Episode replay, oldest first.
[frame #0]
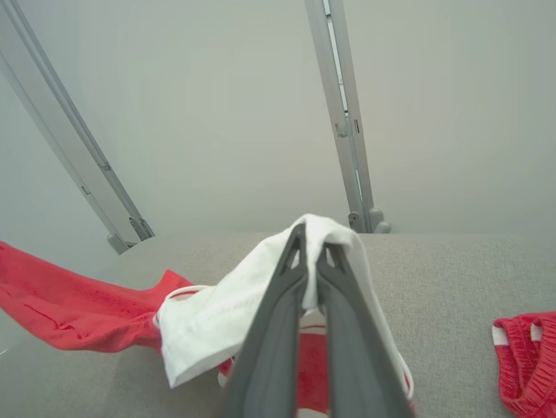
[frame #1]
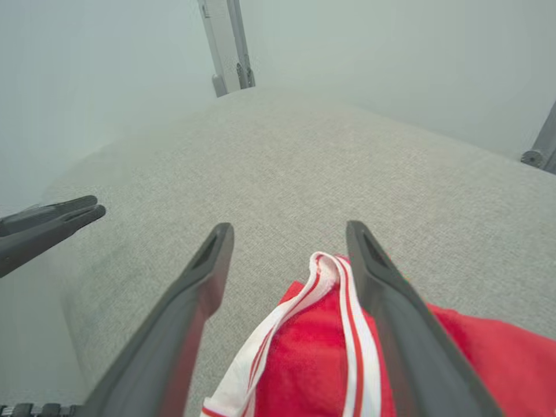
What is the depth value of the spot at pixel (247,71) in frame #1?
Depth: 105 cm.
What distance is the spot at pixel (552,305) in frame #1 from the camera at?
19 cm or so.
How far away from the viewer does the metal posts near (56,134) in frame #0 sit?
About 103 cm.
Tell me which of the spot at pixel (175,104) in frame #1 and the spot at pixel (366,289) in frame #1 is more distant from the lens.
It would be the spot at pixel (175,104) in frame #1.
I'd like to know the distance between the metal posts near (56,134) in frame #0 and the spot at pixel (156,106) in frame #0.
Looks like 45 cm.
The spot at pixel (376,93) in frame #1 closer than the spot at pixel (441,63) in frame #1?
No
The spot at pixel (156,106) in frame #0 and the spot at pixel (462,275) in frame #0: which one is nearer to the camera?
The spot at pixel (462,275) in frame #0 is nearer the lens.
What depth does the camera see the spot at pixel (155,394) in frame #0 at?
Its depth is about 37 cm.
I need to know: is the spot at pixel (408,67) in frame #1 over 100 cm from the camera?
No
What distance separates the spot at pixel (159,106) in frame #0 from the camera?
Looks like 86 cm.
